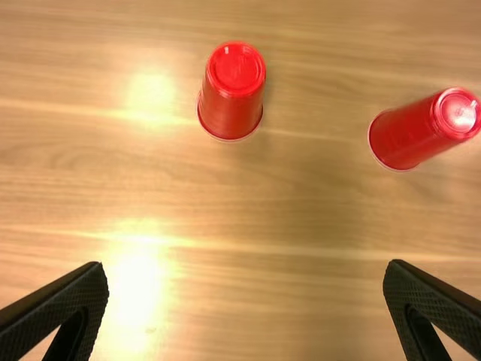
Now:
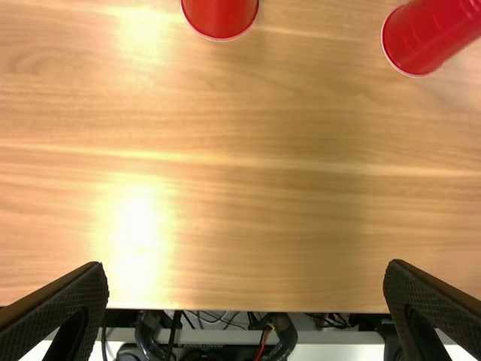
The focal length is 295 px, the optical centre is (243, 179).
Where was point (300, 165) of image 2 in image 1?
[298, 250]
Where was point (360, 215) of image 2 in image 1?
[354, 298]
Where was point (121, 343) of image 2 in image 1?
out of view
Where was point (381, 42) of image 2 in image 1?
[368, 142]
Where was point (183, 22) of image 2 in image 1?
[198, 126]
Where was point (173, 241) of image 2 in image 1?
[181, 322]
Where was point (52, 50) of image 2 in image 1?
[87, 149]
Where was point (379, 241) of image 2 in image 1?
[373, 324]
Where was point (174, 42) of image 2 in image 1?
[190, 142]
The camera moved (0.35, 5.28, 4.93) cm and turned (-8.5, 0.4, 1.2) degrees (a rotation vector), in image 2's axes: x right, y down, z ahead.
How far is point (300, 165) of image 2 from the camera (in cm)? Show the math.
In image 1: (298, 250)
Lens distortion: small
Without the rotation = (298, 250) rotated by (8.5, -0.4, -1.2) degrees = (296, 204)
Disparity in y = 204 - 165 = 39 px
Pixels from centre = 204 - 179 = 25 px
Depth = (focal length × move down - pixels from centre × move ahead) / disparity = (295 × 5.28 - 25 × 4.93) / 39 = (1557.6 - 123.25) / 39 = 1434.35 / 39 = 36.8 cm
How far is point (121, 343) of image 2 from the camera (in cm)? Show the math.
In image 1: out of view, so can't triangulate
Estimated depth ≈ 34.4 cm
